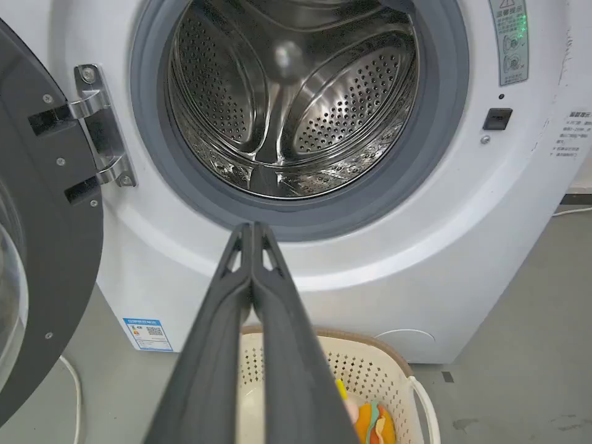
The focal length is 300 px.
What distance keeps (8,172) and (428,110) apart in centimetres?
40.0

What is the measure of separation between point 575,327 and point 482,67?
2.271 ft

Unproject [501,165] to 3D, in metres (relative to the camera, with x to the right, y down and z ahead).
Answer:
(0.222, -0.061, 0.348)

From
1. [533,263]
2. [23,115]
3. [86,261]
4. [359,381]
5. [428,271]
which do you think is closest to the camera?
[23,115]

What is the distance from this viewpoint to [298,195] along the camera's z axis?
0.477 meters

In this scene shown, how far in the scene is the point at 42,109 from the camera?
0.766ft

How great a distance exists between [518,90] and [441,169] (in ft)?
0.329

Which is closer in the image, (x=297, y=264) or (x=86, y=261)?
(x=86, y=261)

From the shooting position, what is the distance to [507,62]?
0.286 metres

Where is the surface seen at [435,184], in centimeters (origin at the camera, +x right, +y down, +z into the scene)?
(16.0, -4.3, 36.8)

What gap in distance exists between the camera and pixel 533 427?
1.760ft

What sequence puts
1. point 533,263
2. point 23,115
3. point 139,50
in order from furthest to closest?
1. point 533,263
2. point 139,50
3. point 23,115

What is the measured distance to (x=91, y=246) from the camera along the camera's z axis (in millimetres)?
317

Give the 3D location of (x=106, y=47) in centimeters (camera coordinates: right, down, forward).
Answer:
(-18.3, -17.1, 26.5)

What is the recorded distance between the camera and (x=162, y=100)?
310mm

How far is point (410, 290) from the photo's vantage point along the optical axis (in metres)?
0.451

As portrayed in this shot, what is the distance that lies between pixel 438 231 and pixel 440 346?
0.259 meters

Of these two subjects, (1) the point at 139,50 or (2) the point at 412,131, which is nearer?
(1) the point at 139,50

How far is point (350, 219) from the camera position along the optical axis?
1.294 feet

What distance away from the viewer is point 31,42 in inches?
9.49

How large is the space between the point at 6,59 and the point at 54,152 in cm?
8.3

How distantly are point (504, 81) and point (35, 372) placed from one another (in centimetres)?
56.9

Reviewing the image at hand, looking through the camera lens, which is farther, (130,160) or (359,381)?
(359,381)
